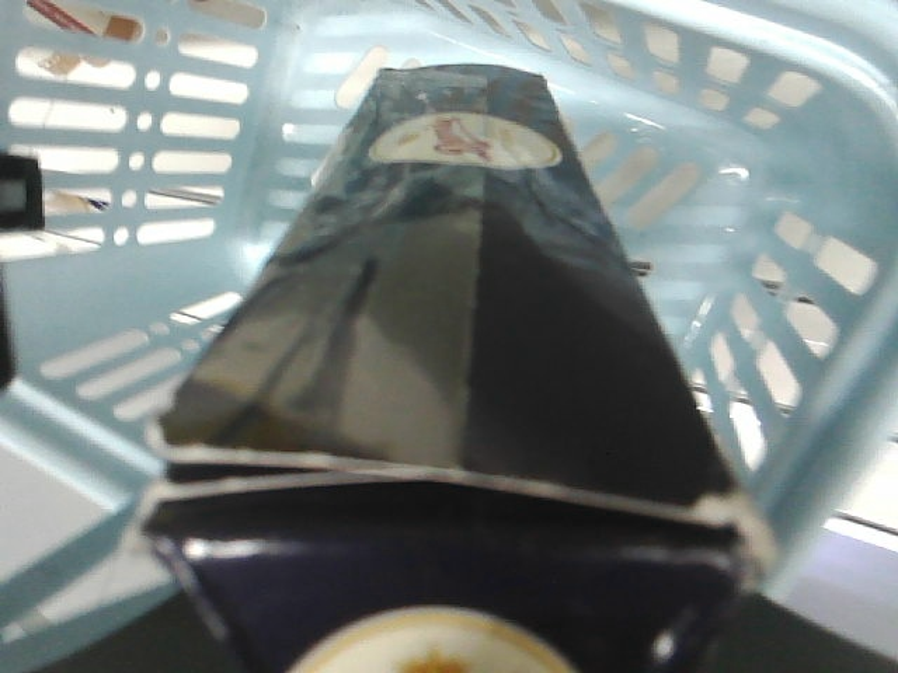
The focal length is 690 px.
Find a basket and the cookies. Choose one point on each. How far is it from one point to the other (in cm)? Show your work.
Basket: at (128, 226), depth: about 28.1 cm
Cookies: at (449, 310), depth: about 7.9 cm
Gap across the image: about 13.5 cm
Depth gap = 28.1 - 7.9 = 20.2 cm
Total distance = sqrt(gap across the image^2 + depth gap^2) = sqrt(13.5^2 + 20.2^2) = 24.3 cm
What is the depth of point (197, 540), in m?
0.061
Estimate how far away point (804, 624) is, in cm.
6.7
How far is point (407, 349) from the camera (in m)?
0.074
